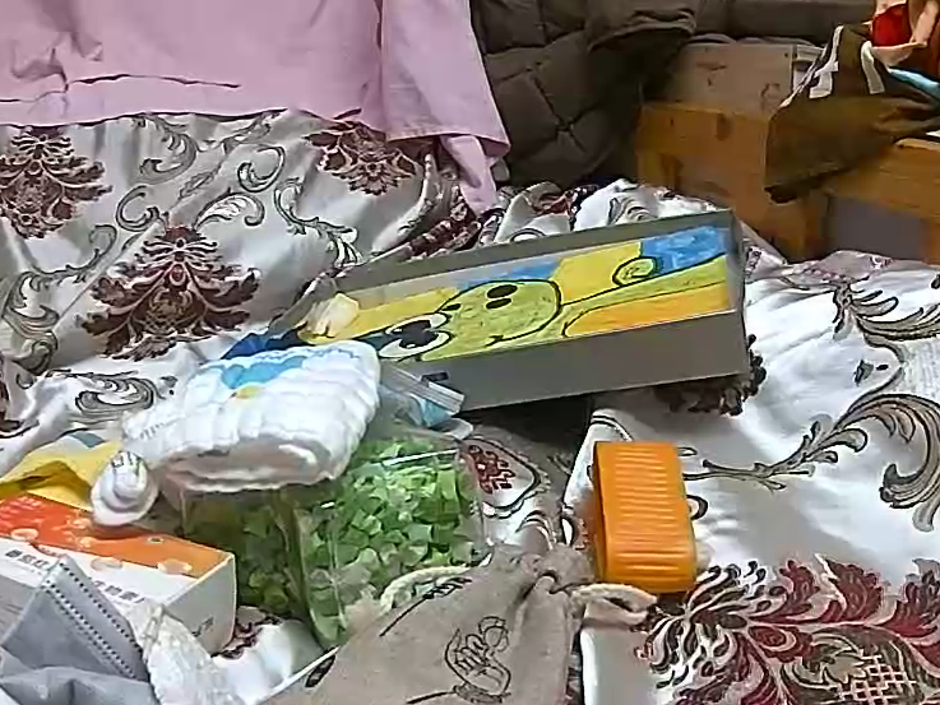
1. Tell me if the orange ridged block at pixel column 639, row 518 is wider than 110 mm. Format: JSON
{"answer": false}
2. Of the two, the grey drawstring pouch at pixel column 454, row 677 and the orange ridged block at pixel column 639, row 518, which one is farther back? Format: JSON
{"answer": "orange ridged block"}
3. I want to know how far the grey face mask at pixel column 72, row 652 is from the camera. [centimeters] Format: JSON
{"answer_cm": 26.4}
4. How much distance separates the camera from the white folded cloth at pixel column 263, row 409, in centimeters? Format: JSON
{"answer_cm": 39.0}
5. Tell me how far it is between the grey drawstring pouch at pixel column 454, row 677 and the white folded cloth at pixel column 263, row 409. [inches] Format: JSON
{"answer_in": 5.9}
